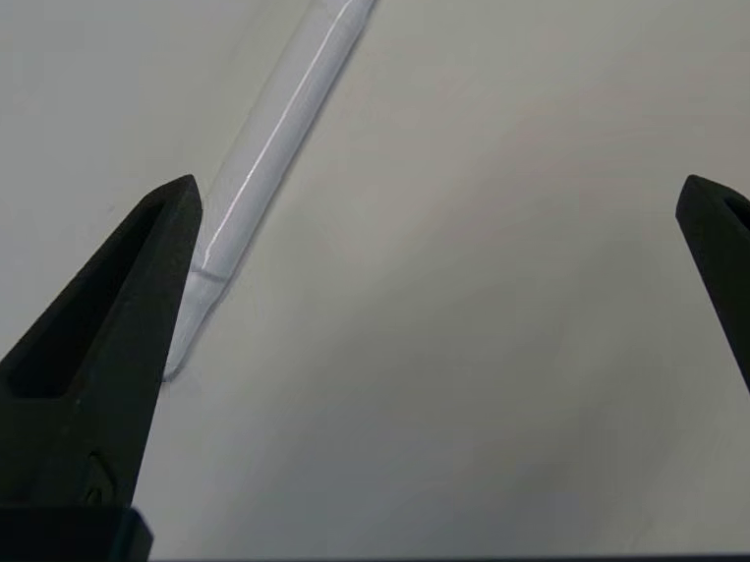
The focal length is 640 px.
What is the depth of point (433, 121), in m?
0.195
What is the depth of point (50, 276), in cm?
20.0
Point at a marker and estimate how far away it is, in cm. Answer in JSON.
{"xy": [314, 56], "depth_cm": 19.6}
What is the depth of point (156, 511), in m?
0.195
